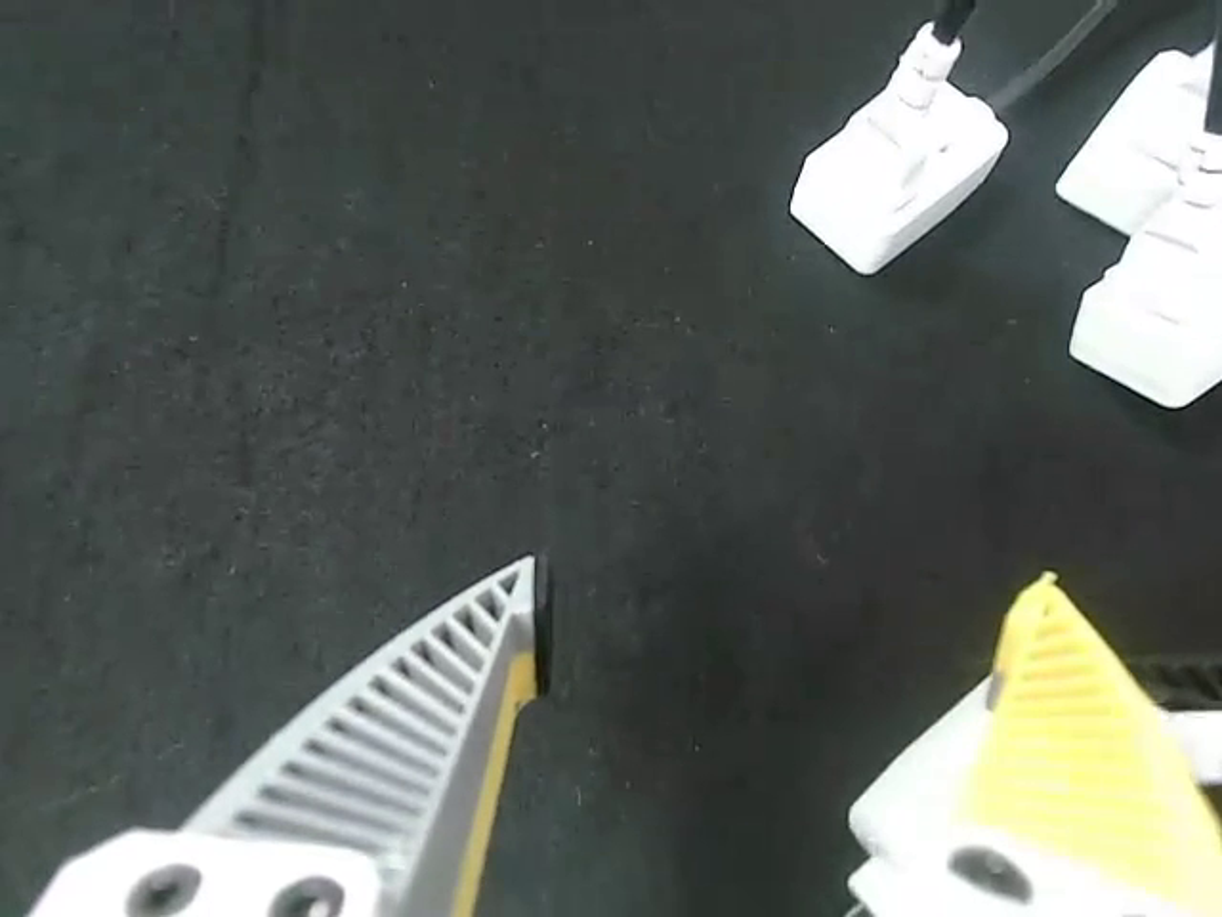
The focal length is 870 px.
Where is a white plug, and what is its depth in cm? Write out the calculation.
Position in the image: (919, 148)
Endpoints: (829, 245), (961, 94)
Span in the image = √((961 − 829)² + (245 − 94)²) = 201 px
Real span ≈ 4.8 cm
Depth = focal length × real span / span in the image = 870 × 4.8 / 201 = 20.8 cm
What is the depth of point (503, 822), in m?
0.170
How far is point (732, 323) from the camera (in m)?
0.212
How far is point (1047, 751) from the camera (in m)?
0.091
